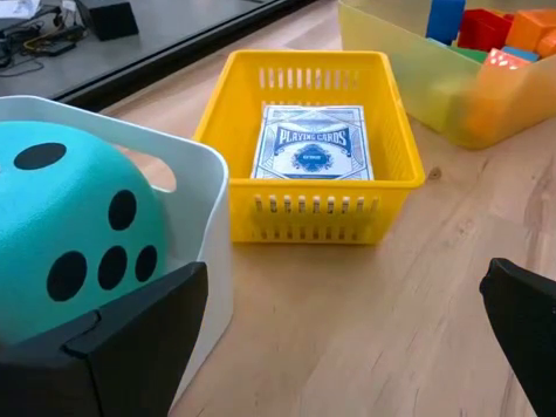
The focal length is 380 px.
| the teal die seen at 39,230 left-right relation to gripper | left |
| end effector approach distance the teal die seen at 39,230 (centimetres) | 1 |
